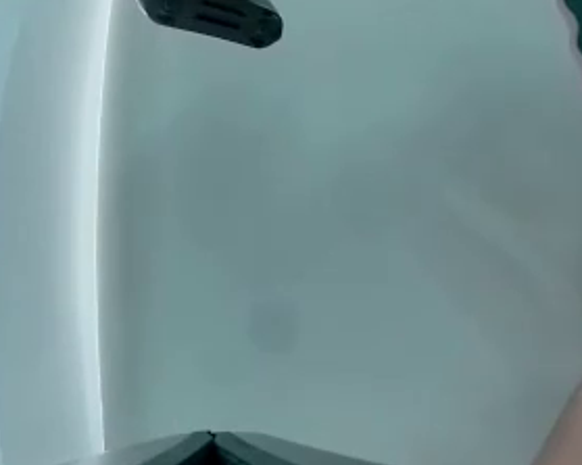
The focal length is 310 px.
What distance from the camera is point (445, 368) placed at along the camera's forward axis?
12.14 inches

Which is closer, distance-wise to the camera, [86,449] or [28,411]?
[28,411]

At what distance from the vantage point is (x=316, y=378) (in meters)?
0.33

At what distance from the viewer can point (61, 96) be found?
39.6 cm

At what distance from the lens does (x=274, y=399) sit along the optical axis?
33.1 centimetres

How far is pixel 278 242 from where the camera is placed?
0.36m

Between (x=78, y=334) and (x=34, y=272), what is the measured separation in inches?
4.54

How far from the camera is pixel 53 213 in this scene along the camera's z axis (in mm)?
358

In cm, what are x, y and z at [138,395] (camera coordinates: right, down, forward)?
(-20.3, 22.5, 36.1)

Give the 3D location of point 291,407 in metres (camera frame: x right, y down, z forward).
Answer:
(0.007, 0.196, 0.326)

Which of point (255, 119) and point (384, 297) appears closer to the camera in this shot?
point (384, 297)

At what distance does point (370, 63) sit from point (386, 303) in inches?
11.10

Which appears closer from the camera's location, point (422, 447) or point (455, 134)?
point (422, 447)

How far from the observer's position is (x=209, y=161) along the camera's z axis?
0.40m

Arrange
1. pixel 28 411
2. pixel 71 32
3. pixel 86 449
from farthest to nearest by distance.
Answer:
pixel 71 32, pixel 86 449, pixel 28 411

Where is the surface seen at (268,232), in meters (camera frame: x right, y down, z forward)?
(-0.026, 0.000, 0.369)

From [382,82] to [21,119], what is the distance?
1.530 feet

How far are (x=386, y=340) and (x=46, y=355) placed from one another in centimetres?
41.9

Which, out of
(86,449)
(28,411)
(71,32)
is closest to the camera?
(28,411)

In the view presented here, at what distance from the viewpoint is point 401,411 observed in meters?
0.31

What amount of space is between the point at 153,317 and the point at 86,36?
1.710ft

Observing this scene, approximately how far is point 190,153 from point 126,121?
14.6 centimetres

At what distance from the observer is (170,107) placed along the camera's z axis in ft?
1.42
